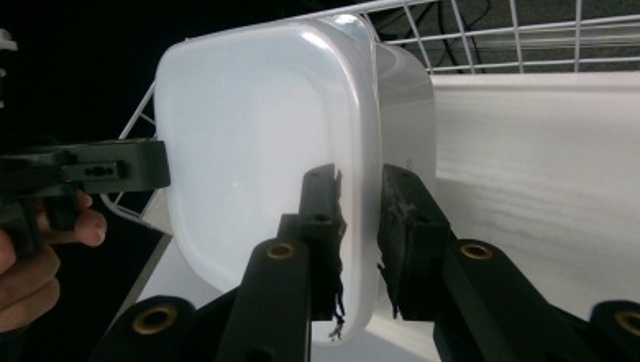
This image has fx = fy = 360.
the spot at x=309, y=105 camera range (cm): 11.2
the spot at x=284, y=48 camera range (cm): 11.6
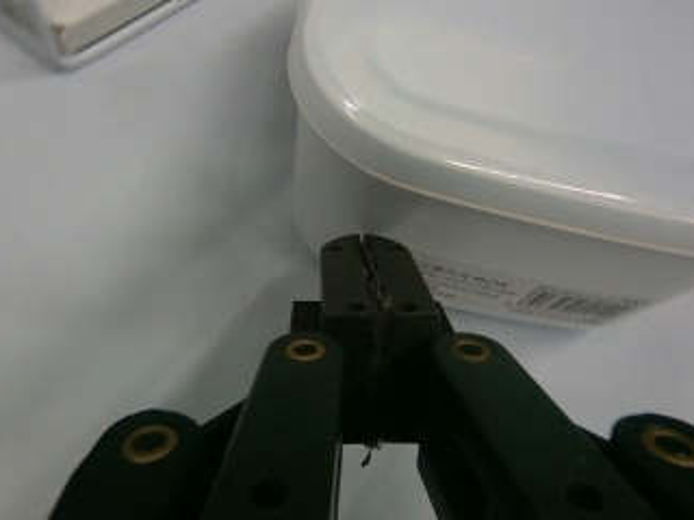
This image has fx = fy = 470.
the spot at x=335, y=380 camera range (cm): 6.5
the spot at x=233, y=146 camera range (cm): 15.2
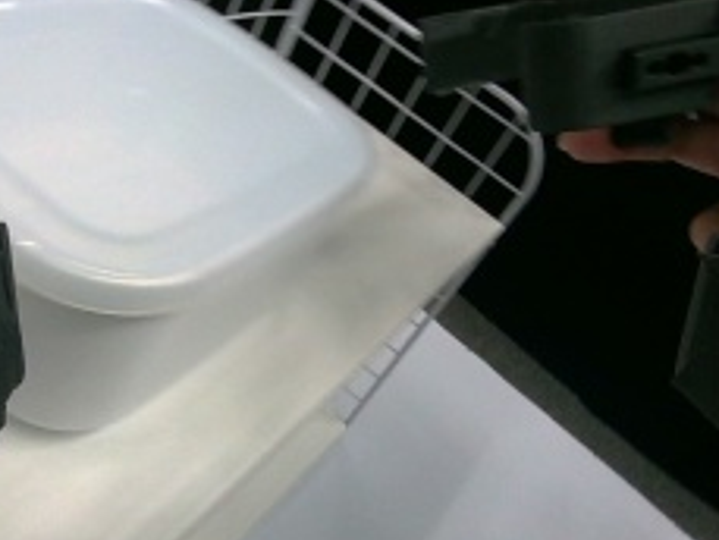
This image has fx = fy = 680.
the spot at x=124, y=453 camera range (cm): 17.4
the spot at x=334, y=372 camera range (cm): 22.7
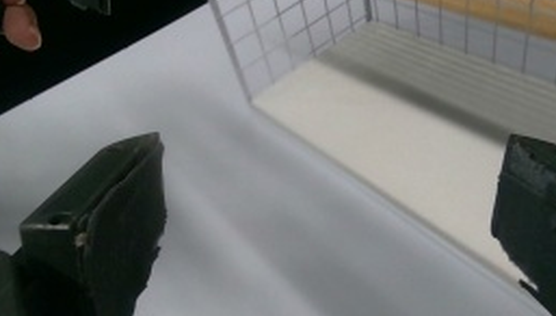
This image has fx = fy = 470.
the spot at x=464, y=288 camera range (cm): 26.6
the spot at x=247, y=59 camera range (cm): 49.3
